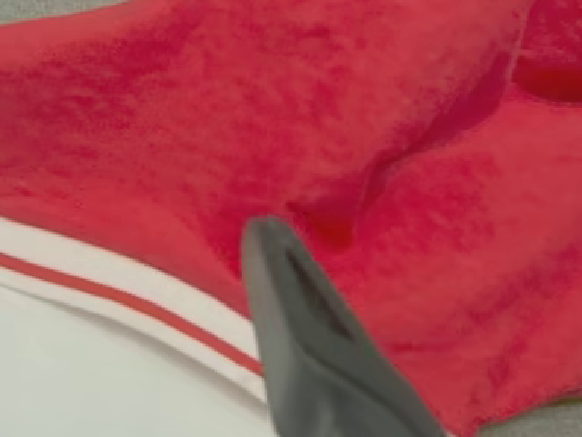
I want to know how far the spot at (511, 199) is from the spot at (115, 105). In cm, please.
about 11.0cm
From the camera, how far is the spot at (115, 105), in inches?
about 7.6in
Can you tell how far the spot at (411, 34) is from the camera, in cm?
about 21.0cm
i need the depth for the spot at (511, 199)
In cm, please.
about 22.4cm
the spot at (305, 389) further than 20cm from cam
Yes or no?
no
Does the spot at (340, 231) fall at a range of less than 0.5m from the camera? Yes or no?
yes
